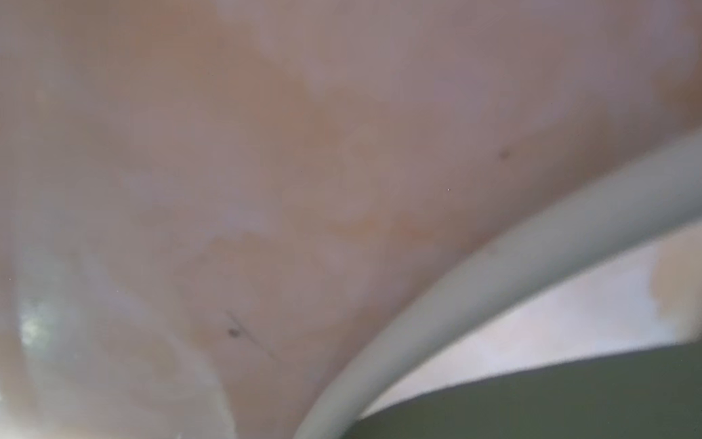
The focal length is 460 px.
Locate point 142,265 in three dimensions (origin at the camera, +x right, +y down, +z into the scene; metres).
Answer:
(-0.026, 0.005, 0.053)

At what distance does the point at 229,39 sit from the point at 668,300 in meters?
0.066

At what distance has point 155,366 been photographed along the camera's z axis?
0.063 metres

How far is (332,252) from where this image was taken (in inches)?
2.22

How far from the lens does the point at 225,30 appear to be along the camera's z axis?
41 millimetres

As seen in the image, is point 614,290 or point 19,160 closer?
point 19,160

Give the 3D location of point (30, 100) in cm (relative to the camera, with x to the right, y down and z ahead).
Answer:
(-3.0, -1.0, 4.0)

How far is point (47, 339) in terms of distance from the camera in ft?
0.185

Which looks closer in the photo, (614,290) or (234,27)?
(234,27)

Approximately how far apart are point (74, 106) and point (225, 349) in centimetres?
3.6

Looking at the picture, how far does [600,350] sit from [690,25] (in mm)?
44

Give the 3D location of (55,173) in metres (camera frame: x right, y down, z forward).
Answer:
(-0.031, -0.005, 0.044)

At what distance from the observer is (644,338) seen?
0.074m

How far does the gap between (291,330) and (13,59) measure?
43mm

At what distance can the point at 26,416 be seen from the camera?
65 millimetres

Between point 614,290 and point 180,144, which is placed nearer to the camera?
point 180,144

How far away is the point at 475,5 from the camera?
0.044 m

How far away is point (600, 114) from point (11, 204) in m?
0.063

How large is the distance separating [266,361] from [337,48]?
0.043 metres

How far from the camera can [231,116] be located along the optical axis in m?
0.045

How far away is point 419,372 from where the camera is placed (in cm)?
7.0
